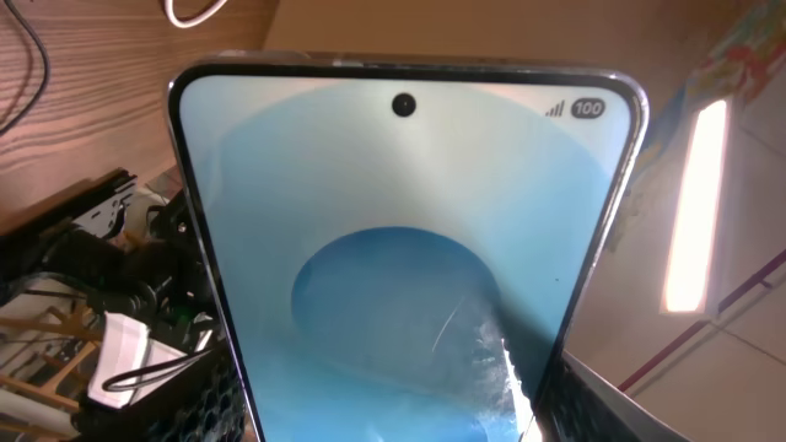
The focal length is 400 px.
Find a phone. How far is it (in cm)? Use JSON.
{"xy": [405, 184], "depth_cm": 6.8}
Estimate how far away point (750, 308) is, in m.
2.090
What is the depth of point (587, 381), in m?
0.073
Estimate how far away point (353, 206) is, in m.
0.070
